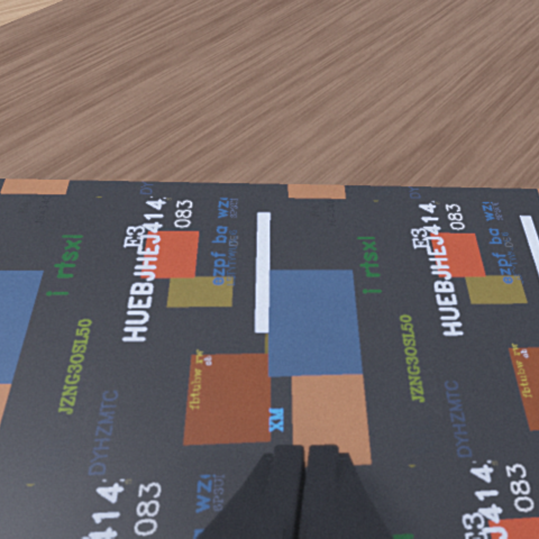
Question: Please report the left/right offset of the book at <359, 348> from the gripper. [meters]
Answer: right: 0.010 m

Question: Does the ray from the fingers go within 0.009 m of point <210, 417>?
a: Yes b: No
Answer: b: No

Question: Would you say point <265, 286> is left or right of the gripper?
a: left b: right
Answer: a: left

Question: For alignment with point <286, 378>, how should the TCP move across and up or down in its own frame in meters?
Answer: left: 0.006 m, then up: 0.007 m

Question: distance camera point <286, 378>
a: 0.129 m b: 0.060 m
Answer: a: 0.129 m

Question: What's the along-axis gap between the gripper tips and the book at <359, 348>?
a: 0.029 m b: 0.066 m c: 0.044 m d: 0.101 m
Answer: a: 0.029 m

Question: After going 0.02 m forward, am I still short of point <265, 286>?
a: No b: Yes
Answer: b: Yes

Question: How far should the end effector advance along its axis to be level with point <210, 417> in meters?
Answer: 0.012 m

